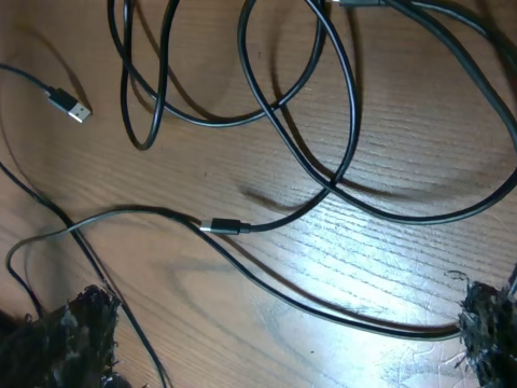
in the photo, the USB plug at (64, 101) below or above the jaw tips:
above
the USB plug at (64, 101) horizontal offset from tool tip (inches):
6.9 left
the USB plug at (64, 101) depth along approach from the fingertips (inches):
8.4
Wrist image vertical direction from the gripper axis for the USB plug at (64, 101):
up
